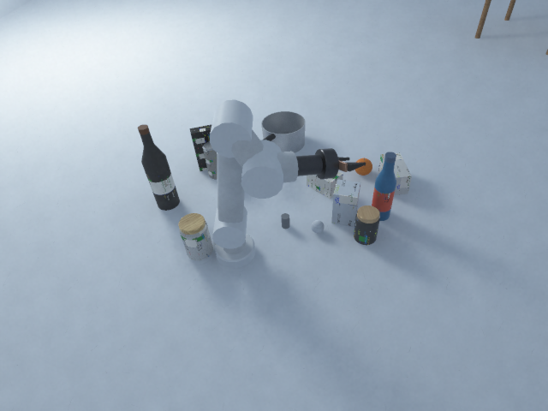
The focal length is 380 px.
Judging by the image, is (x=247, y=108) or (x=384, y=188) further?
(x=384, y=188)

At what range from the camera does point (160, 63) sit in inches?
86.44

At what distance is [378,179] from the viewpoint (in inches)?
43.35

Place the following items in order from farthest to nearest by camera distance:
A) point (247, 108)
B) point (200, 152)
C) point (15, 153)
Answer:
point (15, 153)
point (200, 152)
point (247, 108)

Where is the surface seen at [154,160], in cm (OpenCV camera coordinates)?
(-36.2, -13.6, 114.9)

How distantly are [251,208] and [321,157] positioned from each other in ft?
1.529

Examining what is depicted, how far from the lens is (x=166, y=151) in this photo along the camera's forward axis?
1534 mm

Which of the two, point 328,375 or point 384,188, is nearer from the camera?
point 328,375

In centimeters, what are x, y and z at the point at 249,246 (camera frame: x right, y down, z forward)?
(-7.1, 11.8, 109.6)

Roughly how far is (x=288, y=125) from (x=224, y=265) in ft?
2.368

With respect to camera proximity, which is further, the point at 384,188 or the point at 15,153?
the point at 15,153

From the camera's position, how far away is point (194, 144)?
52.84 inches

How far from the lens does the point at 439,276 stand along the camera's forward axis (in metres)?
1.021

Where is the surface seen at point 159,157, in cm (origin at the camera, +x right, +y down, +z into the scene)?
(-34.9, -14.8, 115.6)

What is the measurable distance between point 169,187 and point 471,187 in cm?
100.0

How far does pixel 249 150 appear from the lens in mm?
796

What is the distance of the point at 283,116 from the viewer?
1539 millimetres

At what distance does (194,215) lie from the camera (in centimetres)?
106.8

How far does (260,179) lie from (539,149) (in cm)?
119.0

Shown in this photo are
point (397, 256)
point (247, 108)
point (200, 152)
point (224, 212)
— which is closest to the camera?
point (247, 108)

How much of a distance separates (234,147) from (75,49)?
7.300 ft

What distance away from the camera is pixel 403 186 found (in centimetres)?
124.1

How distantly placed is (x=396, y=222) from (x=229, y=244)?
0.526m
